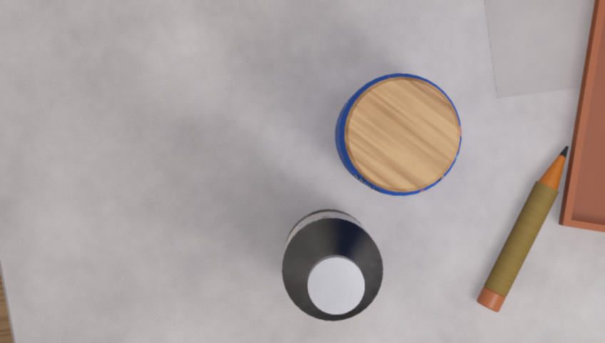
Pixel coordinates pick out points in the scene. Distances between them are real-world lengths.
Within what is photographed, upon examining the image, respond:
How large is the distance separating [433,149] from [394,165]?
2.5 cm

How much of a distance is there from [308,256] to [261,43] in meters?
0.22

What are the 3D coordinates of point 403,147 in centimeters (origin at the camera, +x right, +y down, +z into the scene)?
(5.9, -1.4, 85.3)

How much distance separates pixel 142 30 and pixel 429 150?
0.807 feet

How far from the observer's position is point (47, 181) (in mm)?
994

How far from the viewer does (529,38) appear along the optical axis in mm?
991

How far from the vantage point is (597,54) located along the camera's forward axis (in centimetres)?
97.4

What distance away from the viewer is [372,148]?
853 mm

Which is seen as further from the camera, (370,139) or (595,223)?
(595,223)

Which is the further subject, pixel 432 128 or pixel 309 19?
pixel 309 19

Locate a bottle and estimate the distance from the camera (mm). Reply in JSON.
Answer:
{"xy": [331, 266], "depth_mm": 764}

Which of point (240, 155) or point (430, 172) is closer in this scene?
point (430, 172)

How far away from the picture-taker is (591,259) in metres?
0.99

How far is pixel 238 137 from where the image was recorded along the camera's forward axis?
0.99m

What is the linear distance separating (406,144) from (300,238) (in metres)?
0.08

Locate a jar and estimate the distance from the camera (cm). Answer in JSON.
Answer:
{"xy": [399, 134], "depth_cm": 85.3}

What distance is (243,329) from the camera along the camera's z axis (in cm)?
99.6

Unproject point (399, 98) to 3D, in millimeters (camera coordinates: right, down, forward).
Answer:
(57, -43, 852)

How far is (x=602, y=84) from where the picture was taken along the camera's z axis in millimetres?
989
